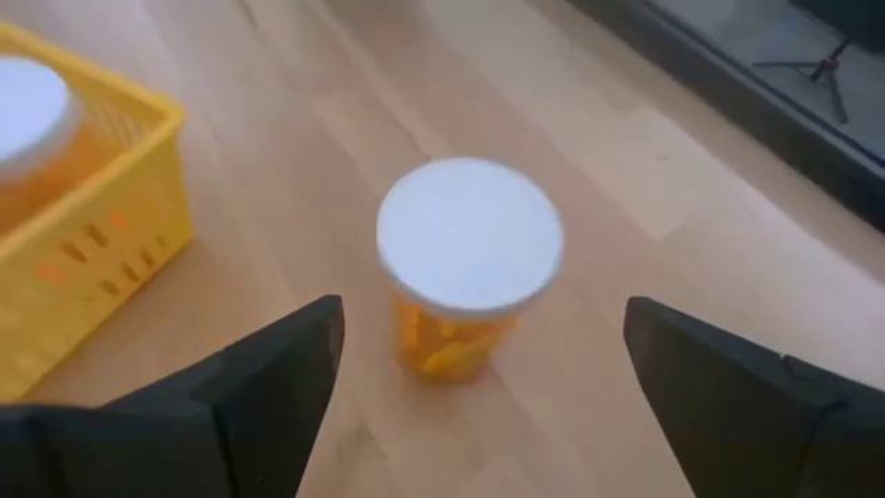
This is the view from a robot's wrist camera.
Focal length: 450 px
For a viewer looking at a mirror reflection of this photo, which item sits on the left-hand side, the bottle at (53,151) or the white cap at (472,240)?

The white cap.

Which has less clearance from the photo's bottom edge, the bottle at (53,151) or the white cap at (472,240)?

The white cap.

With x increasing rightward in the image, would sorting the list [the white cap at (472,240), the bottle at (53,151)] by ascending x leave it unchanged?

No.

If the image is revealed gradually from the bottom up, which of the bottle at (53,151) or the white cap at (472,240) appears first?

The white cap.

